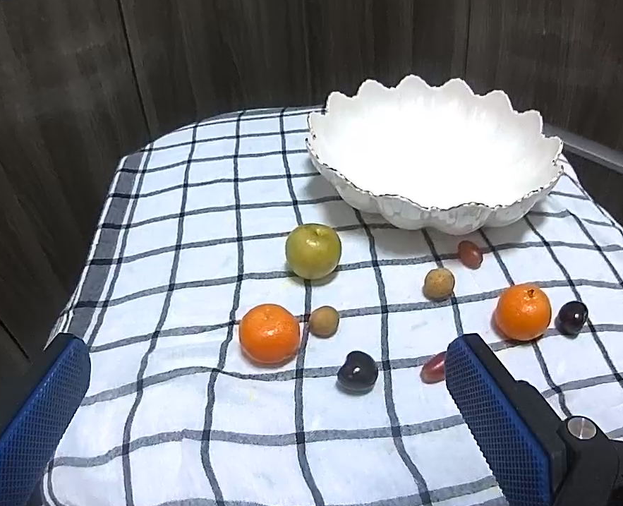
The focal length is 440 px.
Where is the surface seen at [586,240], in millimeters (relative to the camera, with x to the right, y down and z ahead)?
(286, -6, 384)

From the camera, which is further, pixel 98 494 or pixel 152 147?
pixel 152 147

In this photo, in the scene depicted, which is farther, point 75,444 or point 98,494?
point 75,444

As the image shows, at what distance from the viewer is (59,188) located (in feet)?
1.978

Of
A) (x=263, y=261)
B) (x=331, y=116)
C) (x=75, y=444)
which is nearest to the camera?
(x=75, y=444)

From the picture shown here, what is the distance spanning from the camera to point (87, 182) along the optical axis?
0.643 metres

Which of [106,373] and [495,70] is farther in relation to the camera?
[495,70]

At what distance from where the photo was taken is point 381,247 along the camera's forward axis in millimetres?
406

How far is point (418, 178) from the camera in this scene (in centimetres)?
47.5

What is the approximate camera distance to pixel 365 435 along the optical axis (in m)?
0.266

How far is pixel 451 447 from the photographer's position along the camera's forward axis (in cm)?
25.5

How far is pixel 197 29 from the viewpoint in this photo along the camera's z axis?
678mm

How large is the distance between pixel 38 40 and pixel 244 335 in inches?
20.23

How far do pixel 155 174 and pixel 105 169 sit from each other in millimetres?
219

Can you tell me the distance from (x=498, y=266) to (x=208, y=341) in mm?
264

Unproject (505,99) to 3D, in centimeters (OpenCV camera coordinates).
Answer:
(25.1, -18.8, 48.7)

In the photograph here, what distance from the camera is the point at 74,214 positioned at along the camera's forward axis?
64.5cm

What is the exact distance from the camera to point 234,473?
0.811 feet

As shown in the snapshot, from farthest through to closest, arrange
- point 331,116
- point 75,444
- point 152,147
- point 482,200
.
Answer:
point 152,147
point 331,116
point 482,200
point 75,444

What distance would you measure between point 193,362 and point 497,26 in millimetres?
703

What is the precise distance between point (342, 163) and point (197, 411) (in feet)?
1.038

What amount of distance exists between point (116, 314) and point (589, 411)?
389 millimetres

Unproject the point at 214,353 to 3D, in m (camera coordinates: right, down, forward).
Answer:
(-0.072, 0.078, 0.319)
